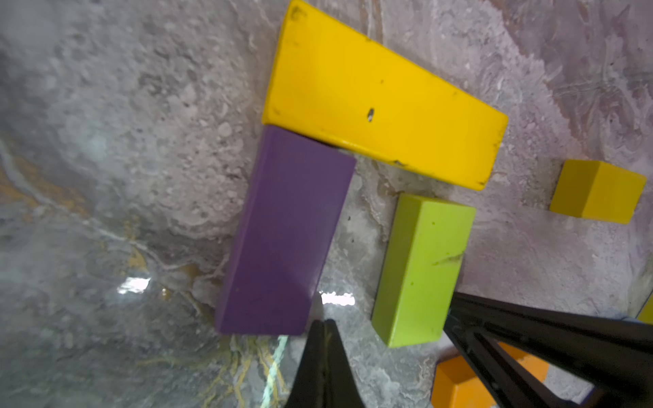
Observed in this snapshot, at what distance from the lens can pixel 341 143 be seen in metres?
0.069

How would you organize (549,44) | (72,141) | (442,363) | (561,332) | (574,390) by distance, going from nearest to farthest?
(72,141) < (561,332) < (549,44) < (442,363) < (574,390)

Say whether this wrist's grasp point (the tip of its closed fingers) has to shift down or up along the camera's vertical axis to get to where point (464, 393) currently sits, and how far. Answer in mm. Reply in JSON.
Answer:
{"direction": "down", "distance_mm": 49}

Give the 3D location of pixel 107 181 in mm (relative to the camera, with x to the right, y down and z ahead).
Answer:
(-60, -5, 64)

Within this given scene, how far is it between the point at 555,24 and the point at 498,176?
0.070m

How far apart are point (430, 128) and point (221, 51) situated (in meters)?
0.070

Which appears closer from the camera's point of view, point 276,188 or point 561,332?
point 276,188

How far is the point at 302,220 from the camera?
0.230ft

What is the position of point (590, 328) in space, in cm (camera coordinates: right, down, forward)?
(10.5, 4.7, 9.0)

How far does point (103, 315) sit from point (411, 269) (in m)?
0.105

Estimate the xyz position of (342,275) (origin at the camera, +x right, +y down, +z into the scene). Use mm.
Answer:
(8, 30, 98)

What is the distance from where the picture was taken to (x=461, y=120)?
3.24 inches

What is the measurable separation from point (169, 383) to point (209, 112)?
0.091 m

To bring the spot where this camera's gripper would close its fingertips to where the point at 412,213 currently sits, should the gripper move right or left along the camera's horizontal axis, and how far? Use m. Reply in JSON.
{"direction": "right", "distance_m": 0.035}

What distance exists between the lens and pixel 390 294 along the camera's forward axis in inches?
3.81

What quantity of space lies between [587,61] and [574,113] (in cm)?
2.5

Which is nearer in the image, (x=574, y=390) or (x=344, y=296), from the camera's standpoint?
(x=344, y=296)

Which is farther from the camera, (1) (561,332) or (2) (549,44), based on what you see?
(2) (549,44)

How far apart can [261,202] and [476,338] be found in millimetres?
119

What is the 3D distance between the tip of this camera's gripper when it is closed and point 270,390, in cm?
3.5

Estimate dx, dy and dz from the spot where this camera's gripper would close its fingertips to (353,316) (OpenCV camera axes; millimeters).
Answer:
(14, -1, 10)

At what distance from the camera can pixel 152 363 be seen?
79mm

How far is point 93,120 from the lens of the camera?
0.198 ft

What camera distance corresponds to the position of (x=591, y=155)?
143mm

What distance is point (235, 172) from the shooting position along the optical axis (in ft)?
0.245

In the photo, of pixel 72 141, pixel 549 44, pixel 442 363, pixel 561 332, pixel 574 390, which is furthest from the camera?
pixel 574 390

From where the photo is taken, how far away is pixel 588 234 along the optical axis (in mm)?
162
